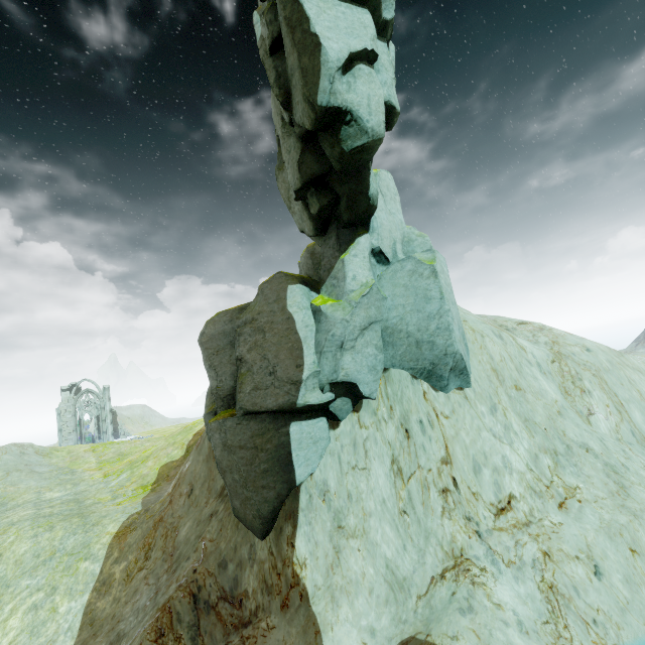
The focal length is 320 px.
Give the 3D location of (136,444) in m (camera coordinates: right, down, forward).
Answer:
(-20.11, 13.24, 34.88)

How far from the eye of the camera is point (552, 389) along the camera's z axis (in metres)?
14.9

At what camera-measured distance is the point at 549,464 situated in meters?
12.9

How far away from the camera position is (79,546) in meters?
17.3

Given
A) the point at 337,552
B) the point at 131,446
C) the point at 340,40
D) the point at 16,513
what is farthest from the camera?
the point at 131,446

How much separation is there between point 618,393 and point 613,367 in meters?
1.54

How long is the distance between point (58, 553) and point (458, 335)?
2344 cm

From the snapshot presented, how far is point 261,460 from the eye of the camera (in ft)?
45.2

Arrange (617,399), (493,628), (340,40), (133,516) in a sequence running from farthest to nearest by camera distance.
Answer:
(133,516)
(617,399)
(340,40)
(493,628)

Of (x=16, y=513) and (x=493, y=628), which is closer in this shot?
(x=493, y=628)

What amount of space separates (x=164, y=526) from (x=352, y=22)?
23794 millimetres

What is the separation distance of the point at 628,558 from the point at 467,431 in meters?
5.87

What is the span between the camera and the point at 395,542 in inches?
486

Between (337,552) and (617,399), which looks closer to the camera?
(337,552)

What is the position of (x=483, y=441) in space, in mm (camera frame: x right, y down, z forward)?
(6667, 4953, 13375)

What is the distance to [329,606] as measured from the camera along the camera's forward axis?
11531mm

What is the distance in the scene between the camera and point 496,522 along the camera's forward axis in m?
11.9

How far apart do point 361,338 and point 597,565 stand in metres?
10.9

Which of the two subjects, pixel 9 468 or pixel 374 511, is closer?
pixel 374 511

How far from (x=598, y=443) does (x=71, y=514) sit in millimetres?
29203

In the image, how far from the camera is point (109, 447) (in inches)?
1331

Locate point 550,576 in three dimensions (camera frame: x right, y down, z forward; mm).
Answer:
(7377, 8224, 10422)

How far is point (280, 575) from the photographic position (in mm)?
12797
